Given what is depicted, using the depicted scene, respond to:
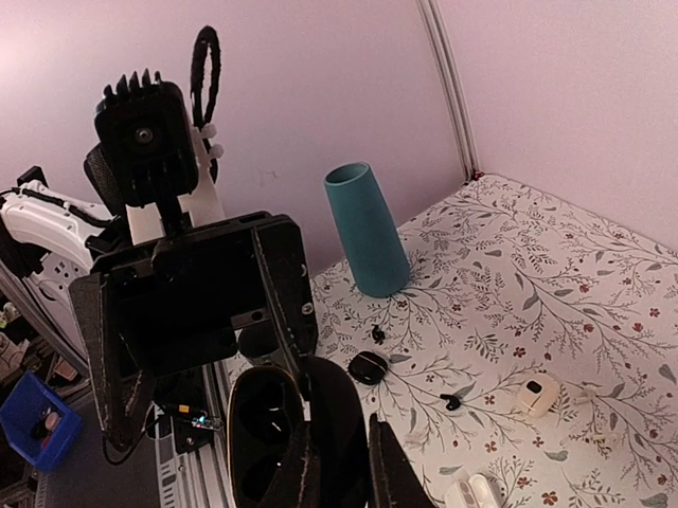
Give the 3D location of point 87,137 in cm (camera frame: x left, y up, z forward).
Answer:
(43.7, 19.8, 49.7)

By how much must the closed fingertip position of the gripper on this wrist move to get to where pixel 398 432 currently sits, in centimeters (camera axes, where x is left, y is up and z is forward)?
(-7.0, -16.8, 30.7)

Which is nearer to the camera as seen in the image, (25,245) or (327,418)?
(327,418)

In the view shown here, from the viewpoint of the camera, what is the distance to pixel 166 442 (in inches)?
19.30

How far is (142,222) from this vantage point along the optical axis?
209 millimetres

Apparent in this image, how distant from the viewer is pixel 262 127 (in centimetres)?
62.4

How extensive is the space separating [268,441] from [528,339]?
0.437m

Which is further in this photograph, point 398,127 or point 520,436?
point 398,127

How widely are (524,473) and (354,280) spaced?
0.441 metres

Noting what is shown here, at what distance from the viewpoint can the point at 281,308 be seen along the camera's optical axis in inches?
5.19

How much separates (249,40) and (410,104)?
362 mm

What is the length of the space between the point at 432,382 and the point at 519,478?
17.3 cm

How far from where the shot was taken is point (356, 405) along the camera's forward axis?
91 mm

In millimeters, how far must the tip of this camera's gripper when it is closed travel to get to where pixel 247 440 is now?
29

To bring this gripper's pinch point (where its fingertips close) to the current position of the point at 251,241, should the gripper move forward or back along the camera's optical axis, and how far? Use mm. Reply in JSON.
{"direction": "forward", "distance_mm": 70}

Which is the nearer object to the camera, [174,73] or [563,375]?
[563,375]

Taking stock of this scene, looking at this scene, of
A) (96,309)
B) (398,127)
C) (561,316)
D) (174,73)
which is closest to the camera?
(96,309)

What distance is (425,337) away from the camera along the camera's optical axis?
19.84 inches

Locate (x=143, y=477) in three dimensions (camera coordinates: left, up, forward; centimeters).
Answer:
(31.6, -36.2, 44.1)

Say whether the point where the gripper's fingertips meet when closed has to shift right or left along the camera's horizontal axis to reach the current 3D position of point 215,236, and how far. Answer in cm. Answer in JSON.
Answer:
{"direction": "left", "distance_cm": 5.9}

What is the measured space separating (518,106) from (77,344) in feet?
3.393

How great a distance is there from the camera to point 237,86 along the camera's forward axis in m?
0.574

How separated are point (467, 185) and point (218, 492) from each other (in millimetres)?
766

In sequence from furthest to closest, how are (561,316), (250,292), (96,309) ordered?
(561,316) → (250,292) → (96,309)

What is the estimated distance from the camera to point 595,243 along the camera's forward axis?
1.646 ft

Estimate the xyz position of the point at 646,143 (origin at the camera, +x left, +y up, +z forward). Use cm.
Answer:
(-45.9, 16.3, 39.0)

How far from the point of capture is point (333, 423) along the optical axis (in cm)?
8.5
